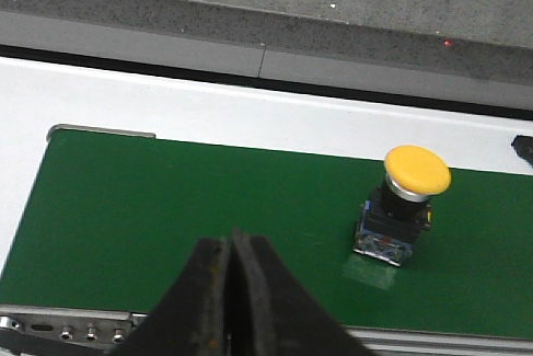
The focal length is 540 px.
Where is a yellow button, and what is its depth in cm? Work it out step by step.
Position in the image: (419, 172)
Opposite edges: (386, 159), (450, 180)
Size in pixels = sqrt((450 - 386)**2 + (180 - 159)**2) = 67 px
Actual size ~ 3.9 cm
Depth = focal length * actual size / size in pixels = 540 * 3.9 / 67 = 31.4 cm
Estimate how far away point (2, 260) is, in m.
0.401
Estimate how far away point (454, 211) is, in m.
0.406
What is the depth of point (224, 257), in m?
0.100
